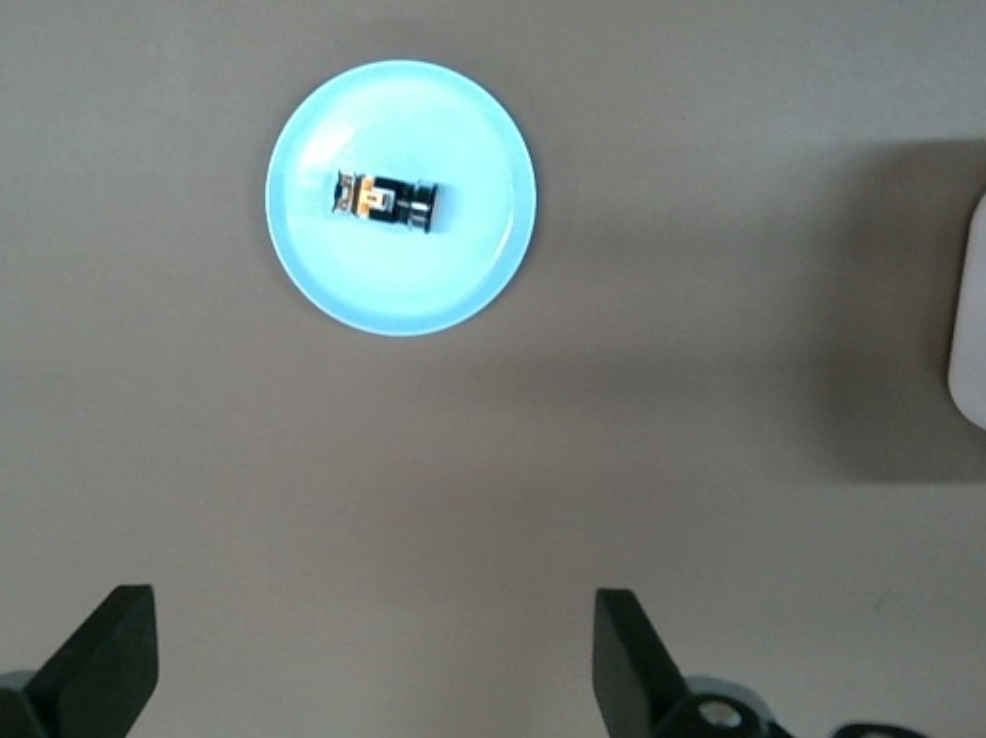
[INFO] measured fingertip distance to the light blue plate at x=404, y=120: 41.2 centimetres
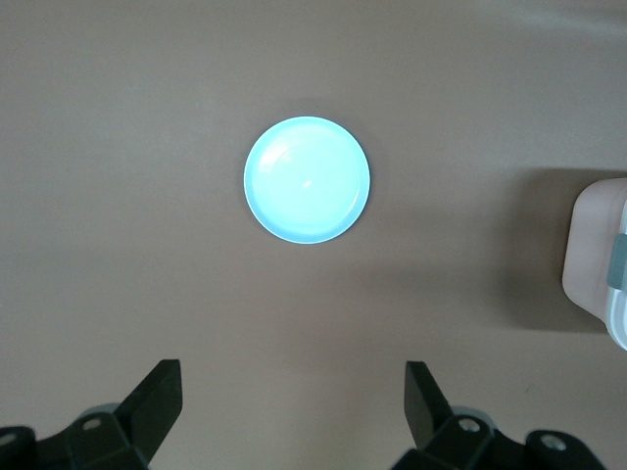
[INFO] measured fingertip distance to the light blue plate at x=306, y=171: 43.8 centimetres
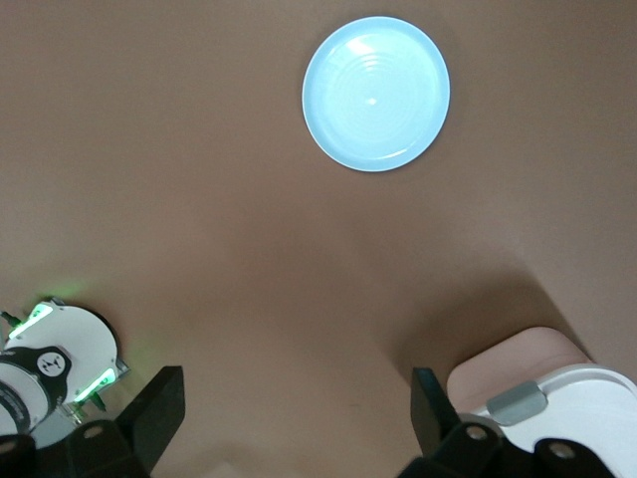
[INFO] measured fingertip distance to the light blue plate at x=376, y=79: 43.6 centimetres
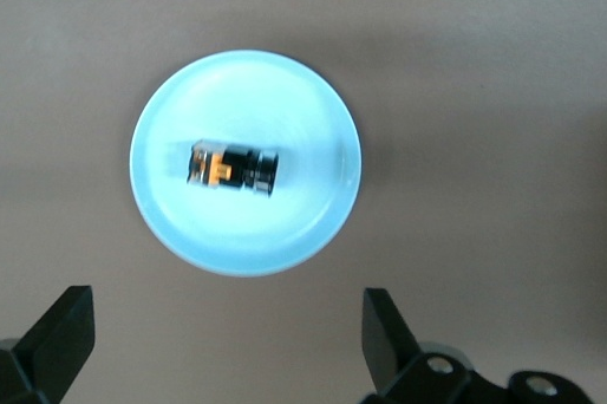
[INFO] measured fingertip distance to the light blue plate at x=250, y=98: 22.7 centimetres
